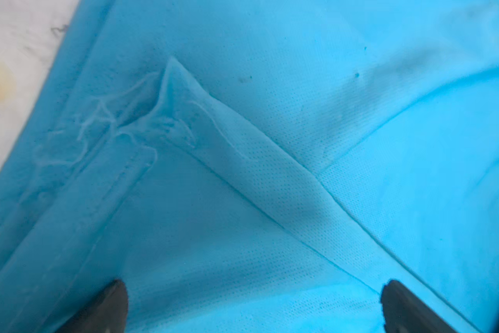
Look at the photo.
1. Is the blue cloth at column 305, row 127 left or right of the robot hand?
right
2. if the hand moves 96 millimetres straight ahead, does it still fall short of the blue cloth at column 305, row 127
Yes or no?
no
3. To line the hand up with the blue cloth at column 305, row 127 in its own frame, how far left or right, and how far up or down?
right 25 millimetres; up 40 millimetres
